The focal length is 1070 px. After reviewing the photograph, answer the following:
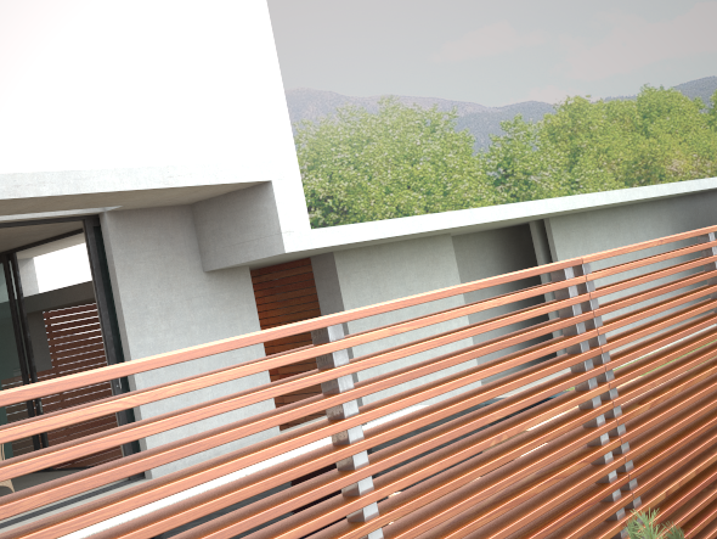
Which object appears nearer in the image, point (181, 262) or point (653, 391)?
point (653, 391)

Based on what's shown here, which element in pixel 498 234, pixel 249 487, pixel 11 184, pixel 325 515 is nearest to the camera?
pixel 249 487

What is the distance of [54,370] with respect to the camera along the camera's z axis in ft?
60.5

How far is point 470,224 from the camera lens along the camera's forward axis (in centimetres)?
1675

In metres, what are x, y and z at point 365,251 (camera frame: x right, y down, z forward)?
(0.11, -0.29, 17.01)

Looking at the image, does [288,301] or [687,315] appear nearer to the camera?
[687,315]

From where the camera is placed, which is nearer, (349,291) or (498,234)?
(349,291)

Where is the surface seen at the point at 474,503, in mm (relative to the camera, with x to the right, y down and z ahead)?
(432, 866, 4078)

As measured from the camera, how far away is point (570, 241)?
22.5 m

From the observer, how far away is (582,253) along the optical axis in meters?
22.8

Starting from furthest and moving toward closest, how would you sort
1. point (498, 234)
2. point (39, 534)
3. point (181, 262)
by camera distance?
point (498, 234)
point (181, 262)
point (39, 534)

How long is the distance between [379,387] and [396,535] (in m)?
0.50

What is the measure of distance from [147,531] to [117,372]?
422mm

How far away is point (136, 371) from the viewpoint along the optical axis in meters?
2.94

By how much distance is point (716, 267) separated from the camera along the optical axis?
6.52 metres

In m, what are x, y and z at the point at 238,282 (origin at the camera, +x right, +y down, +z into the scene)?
(-1.64, 0.18, 14.74)

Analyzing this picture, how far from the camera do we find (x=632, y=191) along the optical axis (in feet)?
71.2

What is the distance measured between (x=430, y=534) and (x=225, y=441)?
116 centimetres

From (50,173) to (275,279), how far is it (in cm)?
710

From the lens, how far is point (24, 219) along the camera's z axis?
1234 centimetres

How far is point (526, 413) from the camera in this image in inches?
184

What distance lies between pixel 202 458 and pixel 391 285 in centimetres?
491

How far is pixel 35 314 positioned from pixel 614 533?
1445 centimetres
